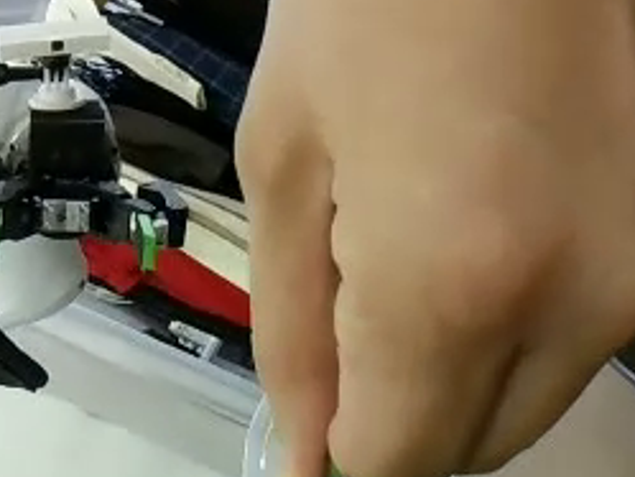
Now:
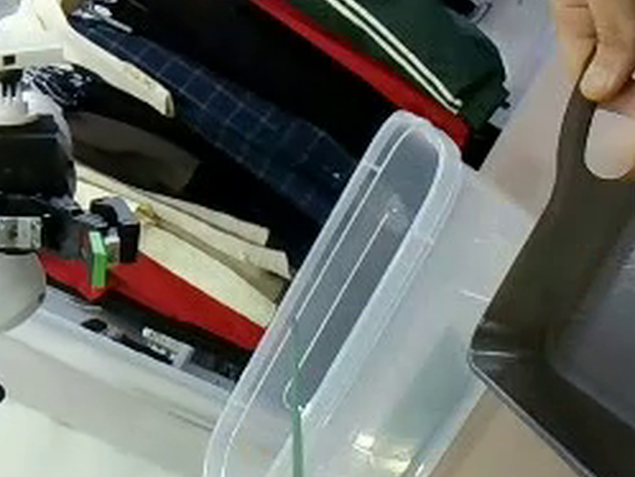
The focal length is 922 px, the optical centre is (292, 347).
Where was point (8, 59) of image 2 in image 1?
[57, 45]
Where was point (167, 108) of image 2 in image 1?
[198, 101]
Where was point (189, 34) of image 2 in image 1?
[221, 27]
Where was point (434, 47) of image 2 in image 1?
hidden
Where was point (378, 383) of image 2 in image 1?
hidden
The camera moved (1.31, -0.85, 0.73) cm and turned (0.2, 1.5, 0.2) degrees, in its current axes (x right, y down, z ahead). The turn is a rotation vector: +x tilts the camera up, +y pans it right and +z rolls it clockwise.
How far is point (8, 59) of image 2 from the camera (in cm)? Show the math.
Same point in image 1: (57, 45)
Lens distortion: too large to triangulate
Estimated depth ≈ 55.5 cm
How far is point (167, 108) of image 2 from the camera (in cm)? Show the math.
Same point in image 1: (198, 101)
Lens distortion: too large to triangulate
Estimated depth ≈ 167.5 cm
